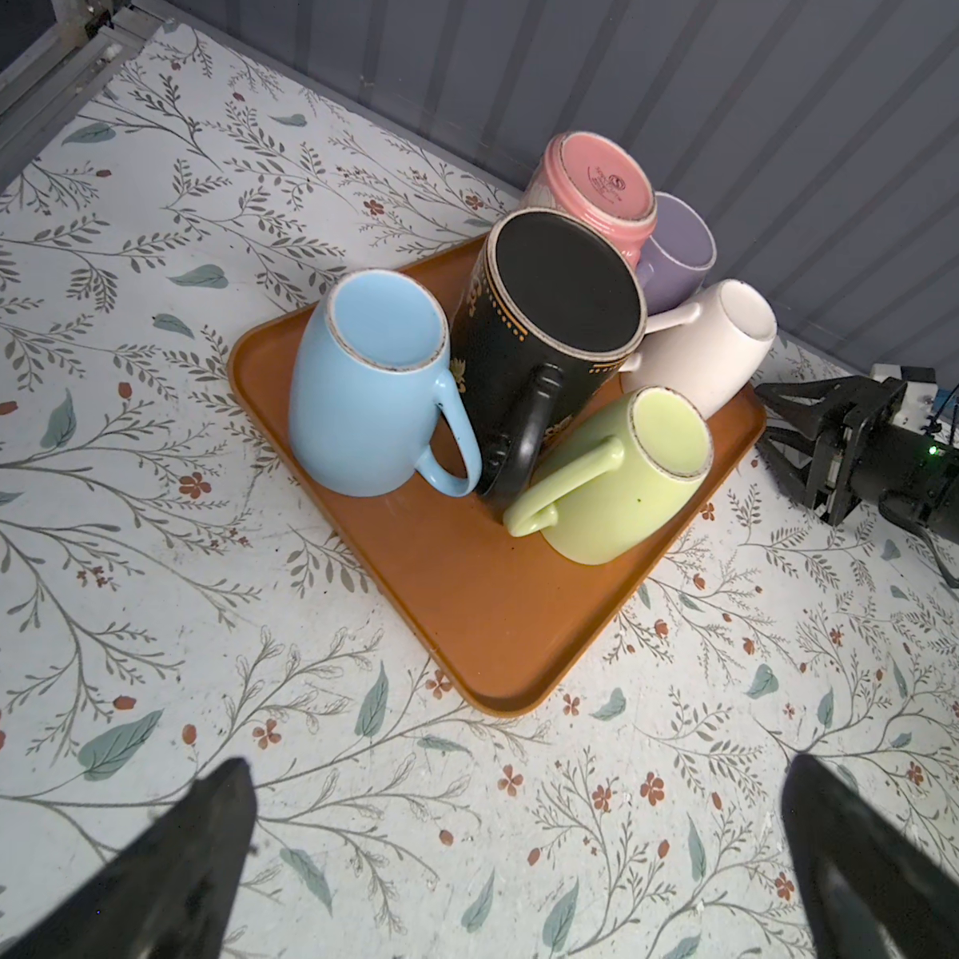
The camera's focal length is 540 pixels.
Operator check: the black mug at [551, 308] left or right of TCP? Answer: Right
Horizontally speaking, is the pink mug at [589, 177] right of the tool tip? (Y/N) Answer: Y
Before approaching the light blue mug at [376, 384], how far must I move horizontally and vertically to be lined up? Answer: Left: 62 millimetres; up: 14 millimetres
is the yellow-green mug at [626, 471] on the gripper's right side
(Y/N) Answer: Y
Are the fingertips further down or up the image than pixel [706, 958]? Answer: Up
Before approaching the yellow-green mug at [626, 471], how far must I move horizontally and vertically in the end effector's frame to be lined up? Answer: Right: 62 millimetres; down: 39 millimetres
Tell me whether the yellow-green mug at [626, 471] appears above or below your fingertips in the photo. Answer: Above
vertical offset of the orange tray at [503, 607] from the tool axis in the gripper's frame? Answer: Down: 126 millimetres
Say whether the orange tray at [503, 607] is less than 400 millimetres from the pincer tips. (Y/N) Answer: Y
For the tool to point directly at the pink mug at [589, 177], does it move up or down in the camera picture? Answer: Up
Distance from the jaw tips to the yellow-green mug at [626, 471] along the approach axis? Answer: ~201 millimetres
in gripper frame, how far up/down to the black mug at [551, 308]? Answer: Up: 35 millimetres
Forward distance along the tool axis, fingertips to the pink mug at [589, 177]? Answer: ~333 millimetres
